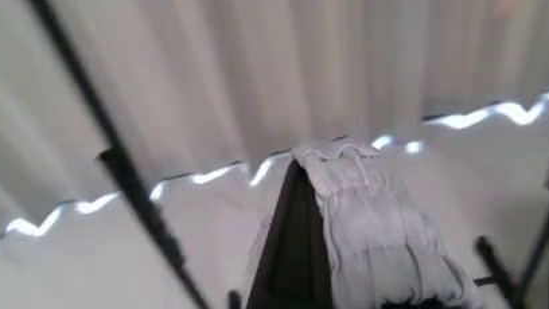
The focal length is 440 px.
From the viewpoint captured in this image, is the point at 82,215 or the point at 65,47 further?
the point at 82,215

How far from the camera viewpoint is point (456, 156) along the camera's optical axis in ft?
4.913

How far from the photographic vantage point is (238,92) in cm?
138.4

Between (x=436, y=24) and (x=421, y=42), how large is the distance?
86 millimetres

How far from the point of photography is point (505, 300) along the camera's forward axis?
108.1 centimetres

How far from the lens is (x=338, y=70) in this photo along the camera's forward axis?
1.417 meters

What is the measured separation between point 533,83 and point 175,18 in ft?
4.068

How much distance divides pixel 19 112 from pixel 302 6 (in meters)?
0.902

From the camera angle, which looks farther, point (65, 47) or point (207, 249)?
point (207, 249)

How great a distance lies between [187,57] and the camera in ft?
4.285

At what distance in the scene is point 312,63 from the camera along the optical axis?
1377 millimetres

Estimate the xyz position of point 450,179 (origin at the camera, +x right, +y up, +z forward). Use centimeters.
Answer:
(58.9, -8.4, 143.4)

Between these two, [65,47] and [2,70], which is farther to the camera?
[2,70]

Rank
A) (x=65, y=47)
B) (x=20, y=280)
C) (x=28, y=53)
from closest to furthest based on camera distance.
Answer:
(x=65, y=47)
(x=28, y=53)
(x=20, y=280)

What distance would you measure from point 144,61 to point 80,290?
0.742 metres

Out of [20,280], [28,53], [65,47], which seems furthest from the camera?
[20,280]

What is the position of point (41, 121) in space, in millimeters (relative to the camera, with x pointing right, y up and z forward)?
(-723, 101, 1370)

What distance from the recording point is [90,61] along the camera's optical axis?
126.2 cm

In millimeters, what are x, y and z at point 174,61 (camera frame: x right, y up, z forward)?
(-294, 274, 1307)

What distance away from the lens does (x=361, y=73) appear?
1363mm

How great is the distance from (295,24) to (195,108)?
0.417 meters

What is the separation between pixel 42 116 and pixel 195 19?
575 millimetres

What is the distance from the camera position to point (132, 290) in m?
1.326
